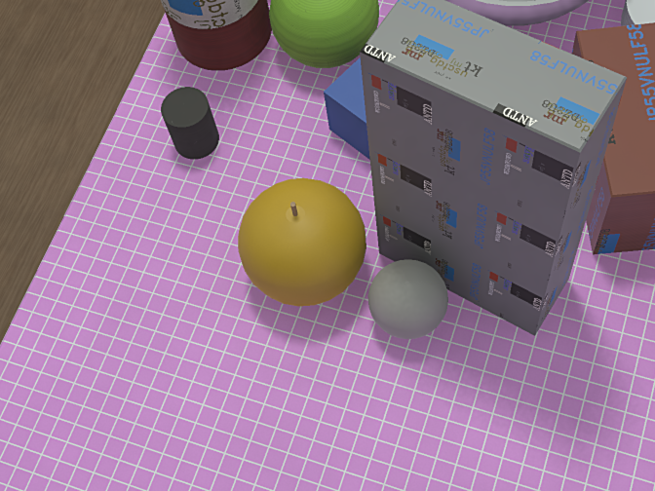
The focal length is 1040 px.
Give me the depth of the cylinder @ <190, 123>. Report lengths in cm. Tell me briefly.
It's 56.5 centimetres away.
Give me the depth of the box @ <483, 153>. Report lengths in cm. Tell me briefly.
It's 40.9 centimetres away.
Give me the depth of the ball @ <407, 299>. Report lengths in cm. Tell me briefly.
It's 50.3 centimetres away.
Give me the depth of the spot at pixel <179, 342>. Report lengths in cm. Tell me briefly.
It's 54.5 centimetres away.
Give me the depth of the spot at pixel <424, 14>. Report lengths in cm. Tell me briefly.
It's 40.4 centimetres away.
